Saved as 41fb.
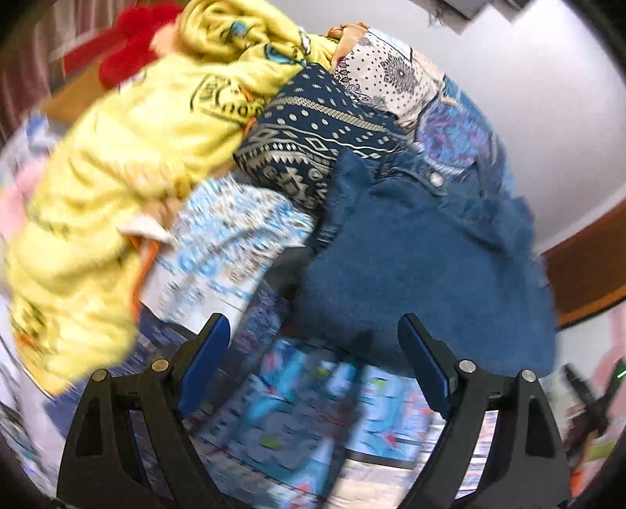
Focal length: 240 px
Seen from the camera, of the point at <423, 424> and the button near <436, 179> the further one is the button near <436, 179>.
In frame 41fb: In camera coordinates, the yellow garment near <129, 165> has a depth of 0.151 m.
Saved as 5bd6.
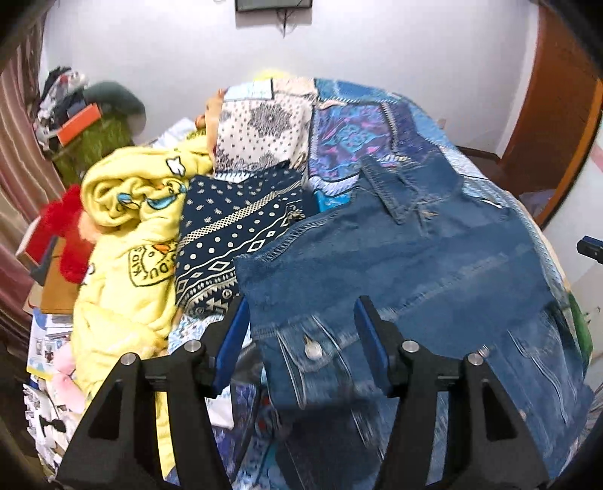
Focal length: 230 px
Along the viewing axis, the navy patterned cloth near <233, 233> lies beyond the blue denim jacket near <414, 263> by 0.046 m.
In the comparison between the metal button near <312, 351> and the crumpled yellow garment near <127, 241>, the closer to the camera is the metal button.
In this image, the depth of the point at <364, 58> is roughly 1.025 m.
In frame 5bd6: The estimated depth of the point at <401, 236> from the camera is 0.278 m.
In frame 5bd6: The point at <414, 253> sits 0.273 m from the camera.
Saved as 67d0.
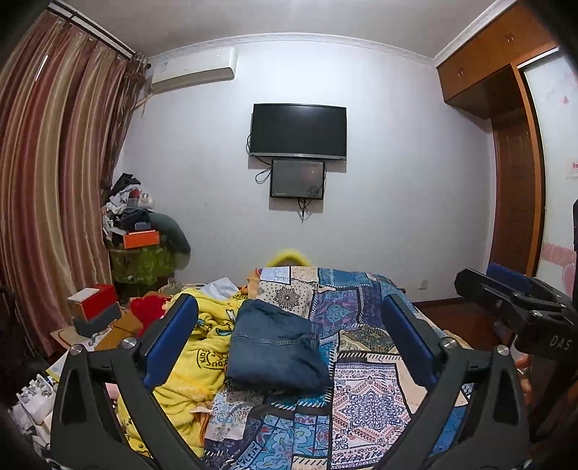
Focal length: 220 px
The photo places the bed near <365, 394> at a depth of 0.381 m.
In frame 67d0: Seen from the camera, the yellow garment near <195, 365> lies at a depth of 0.456 m.
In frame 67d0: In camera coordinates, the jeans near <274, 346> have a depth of 0.493 m.
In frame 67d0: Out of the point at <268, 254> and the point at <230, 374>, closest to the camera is the point at <230, 374>.
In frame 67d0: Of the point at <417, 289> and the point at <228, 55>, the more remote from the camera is the point at <417, 289>.
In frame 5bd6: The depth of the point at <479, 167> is 1.474 m.
